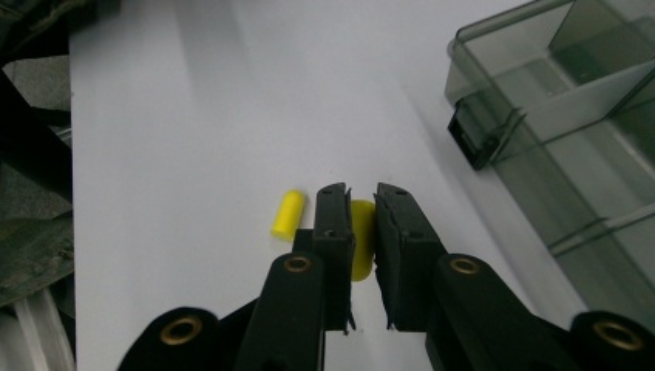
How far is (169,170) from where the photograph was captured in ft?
0.639

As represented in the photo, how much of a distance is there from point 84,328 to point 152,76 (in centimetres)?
15.9

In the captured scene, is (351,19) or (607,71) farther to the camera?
(351,19)

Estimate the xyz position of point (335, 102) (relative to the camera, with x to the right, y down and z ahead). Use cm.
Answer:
(0.5, -4.8, 19.6)

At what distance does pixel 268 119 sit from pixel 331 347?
12.7 centimetres

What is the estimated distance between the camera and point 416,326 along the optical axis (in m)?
0.074

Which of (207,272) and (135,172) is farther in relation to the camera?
(135,172)

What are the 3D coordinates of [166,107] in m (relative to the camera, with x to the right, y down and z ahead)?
(-0.104, -0.050, 0.215)

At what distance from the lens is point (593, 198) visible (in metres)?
0.151

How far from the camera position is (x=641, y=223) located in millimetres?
144

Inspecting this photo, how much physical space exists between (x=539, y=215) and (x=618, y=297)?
0.038 m

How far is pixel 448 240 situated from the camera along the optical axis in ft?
0.507

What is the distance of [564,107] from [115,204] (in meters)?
0.230

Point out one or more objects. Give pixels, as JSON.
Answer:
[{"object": "small yellow foam plug", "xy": [362, 241]}]

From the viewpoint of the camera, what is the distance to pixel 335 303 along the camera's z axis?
7.3 centimetres

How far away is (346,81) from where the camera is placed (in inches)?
7.93

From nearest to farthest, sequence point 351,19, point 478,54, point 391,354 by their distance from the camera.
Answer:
point 391,354, point 478,54, point 351,19

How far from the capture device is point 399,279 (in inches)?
2.84
